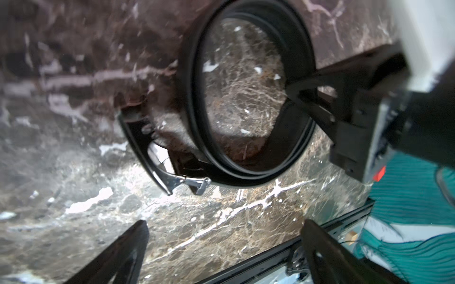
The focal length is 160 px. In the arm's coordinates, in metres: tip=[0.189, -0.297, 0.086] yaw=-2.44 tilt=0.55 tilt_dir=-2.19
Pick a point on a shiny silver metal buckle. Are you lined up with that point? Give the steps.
Shiny silver metal buckle: at (182, 181)
Where the gripper would land: (200, 193)
Offset right in the image ≈ -0.013 m
Offset up in the image ≈ 0.015 m
Image right, in the arm's axes = (cos(yaw), sin(yaw)) = (cos(-2.44), sin(-2.44)) = (-0.764, -0.645)
Image up, in the arm's axes = (-sin(yaw), cos(yaw)) = (0.645, -0.764)
Move = offset right × image right + offset up × image up = -0.013 × (-0.764, -0.645) + 0.015 × (0.645, -0.764) = (0.020, -0.003) m
Target = tip + move = (0.189, -0.297) + (0.020, -0.003) = (0.209, -0.300) m
Distance to move = √(0.020² + (-0.003)²) = 0.02022 m
Lined up (within 0.02 m)? 0.02022 ≥ 0.02, so no
